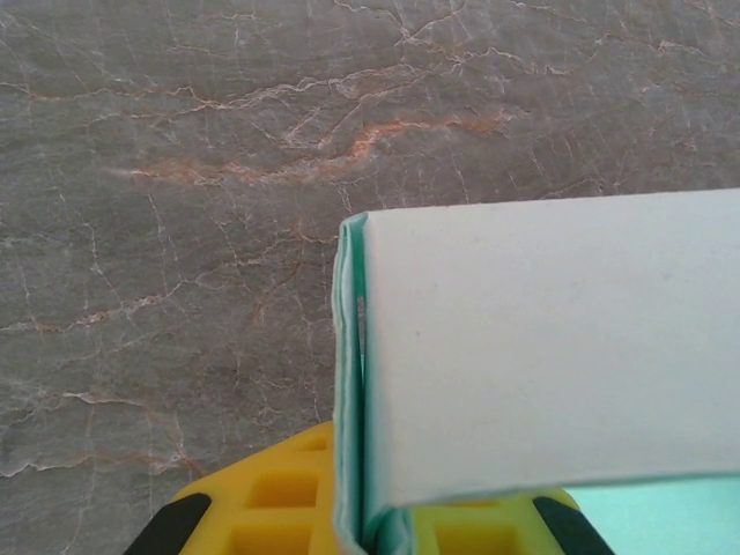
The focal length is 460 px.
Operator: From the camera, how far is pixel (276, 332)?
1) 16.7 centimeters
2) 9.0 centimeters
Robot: 1
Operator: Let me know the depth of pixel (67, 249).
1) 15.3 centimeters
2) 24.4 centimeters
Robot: 1
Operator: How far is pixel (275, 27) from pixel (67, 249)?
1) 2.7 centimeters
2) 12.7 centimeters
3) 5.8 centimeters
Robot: 2
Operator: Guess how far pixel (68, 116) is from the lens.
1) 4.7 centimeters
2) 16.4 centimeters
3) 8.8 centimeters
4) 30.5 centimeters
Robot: 2
